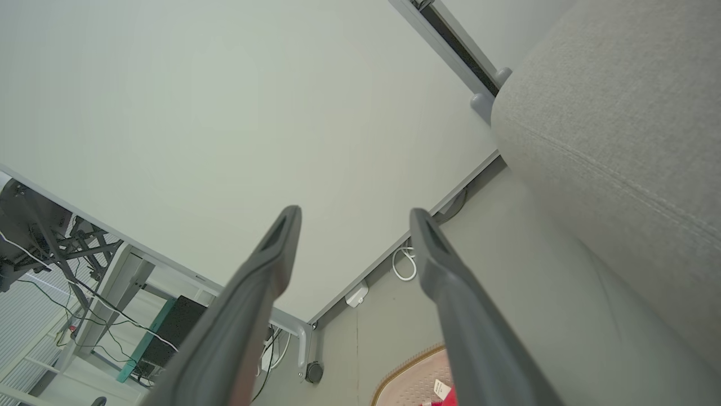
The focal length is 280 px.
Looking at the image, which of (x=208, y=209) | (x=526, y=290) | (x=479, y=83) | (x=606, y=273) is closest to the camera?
(x=606, y=273)

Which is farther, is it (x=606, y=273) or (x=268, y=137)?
(x=268, y=137)

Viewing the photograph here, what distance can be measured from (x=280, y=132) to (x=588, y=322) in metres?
0.75

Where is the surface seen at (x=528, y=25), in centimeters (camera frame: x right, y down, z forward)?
(40.0, -41.5, 62.1)

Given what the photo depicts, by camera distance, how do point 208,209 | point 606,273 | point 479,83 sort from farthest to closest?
point 208,209 → point 479,83 → point 606,273

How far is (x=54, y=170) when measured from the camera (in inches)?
28.36

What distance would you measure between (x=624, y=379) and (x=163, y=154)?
1046mm

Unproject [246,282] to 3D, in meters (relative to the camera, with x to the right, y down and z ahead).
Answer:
(-0.030, 0.021, 0.073)

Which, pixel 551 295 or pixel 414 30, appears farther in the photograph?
pixel 414 30

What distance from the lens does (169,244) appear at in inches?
33.78

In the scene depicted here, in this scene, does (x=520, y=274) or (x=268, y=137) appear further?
(x=268, y=137)

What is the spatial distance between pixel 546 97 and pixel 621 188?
0.495 ft

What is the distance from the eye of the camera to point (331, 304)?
3.350 feet

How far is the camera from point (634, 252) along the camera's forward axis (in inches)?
8.48

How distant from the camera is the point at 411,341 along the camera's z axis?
726 mm

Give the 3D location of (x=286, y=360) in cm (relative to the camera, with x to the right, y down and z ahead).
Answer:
(-31.1, 69.1, 119.7)

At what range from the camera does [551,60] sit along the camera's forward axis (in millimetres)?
334

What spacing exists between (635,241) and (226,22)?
0.76 metres

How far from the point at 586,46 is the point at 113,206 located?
43.49 inches

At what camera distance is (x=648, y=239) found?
0.642ft

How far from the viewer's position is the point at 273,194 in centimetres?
79.5

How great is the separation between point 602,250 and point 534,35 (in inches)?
23.04

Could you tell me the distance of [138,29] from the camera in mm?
582
